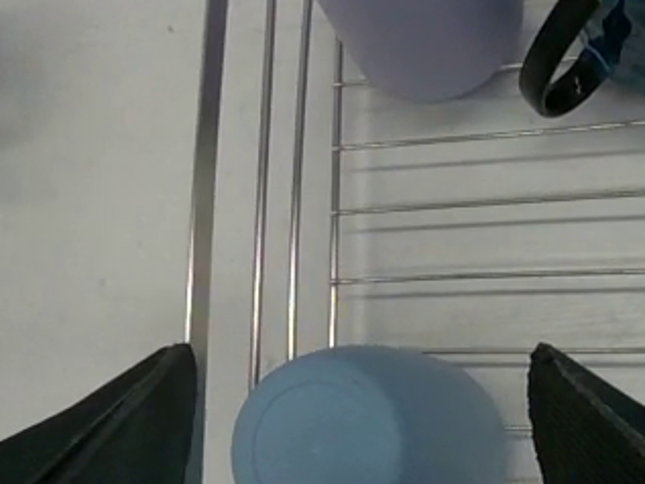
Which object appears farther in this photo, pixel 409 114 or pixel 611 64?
pixel 409 114

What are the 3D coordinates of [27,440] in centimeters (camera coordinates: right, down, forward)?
(-3.5, 2.4, 9.7)

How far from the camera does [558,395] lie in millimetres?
124

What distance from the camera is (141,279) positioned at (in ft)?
1.32

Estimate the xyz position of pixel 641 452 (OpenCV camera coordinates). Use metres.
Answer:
(0.036, 0.024, 0.089)

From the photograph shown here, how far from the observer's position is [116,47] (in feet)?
1.44

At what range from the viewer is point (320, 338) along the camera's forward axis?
1.199 feet

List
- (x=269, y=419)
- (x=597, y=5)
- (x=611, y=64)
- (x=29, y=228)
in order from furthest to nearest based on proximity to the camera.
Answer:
(x=29, y=228), (x=611, y=64), (x=597, y=5), (x=269, y=419)

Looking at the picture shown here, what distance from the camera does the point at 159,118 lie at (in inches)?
16.52

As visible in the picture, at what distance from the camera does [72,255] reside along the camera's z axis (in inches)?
16.56

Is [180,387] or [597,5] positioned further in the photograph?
[597,5]

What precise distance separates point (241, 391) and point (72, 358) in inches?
3.74

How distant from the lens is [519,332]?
1.099 feet

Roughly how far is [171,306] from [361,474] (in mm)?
203

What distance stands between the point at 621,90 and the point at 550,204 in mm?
58

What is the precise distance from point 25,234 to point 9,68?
0.331ft

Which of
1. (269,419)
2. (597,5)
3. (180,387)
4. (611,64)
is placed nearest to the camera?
(180,387)

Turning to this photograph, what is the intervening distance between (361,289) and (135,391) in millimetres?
252

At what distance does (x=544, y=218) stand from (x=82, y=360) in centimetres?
23.5

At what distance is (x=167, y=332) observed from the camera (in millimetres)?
392

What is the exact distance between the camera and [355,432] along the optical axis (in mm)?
215

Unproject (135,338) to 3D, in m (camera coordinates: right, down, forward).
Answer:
(-0.091, 0.047, 0.397)

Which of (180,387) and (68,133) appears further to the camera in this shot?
(68,133)
